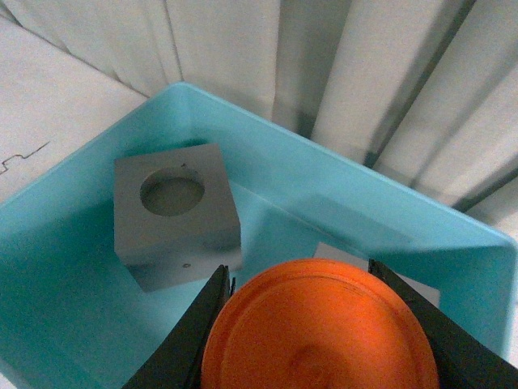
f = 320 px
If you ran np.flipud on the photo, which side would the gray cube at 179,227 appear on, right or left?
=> Left.
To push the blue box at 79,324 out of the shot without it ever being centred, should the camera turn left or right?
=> Right.
